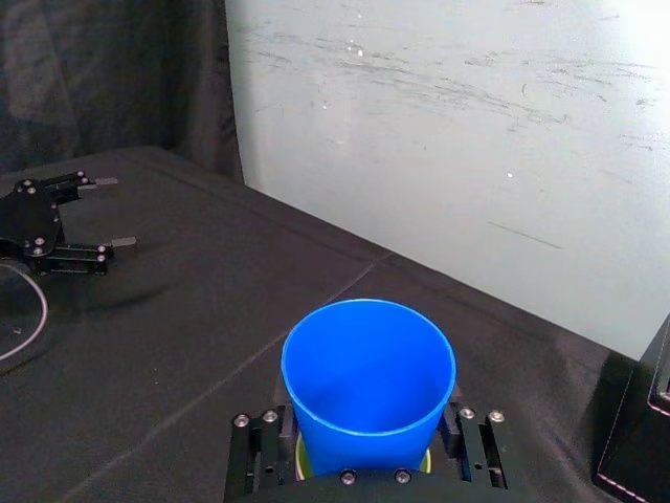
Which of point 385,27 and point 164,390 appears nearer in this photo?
point 164,390

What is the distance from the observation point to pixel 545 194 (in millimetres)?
616

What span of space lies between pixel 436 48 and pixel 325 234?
35.7cm

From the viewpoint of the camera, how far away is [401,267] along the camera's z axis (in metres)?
0.488

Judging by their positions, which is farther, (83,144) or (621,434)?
(83,144)

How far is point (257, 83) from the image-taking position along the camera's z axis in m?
0.948

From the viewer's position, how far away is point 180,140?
87.8 cm

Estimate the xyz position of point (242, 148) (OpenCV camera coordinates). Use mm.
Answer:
(-254, -288, 1080)

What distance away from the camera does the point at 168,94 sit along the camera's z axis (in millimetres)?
808

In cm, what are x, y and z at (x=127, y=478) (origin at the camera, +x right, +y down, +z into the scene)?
(-13.9, 14.4, 26.8)

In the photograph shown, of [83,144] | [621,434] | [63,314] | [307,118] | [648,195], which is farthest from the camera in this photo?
[307,118]

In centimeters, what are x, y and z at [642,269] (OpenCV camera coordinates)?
(42.2, 1.6, 57.0)

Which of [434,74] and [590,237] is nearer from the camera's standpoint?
[590,237]

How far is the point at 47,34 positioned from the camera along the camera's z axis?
2.054 ft

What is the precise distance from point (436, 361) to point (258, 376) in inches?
8.53

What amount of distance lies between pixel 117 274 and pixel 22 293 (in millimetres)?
88

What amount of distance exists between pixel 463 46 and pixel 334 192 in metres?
0.398

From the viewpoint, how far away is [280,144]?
975 millimetres

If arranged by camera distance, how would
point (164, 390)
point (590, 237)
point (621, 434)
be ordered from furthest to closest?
point (590, 237)
point (164, 390)
point (621, 434)

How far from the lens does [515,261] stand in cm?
69.2

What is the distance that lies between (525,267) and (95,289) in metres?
0.620

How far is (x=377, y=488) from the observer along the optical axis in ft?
0.379

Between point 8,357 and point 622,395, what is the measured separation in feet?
1.701
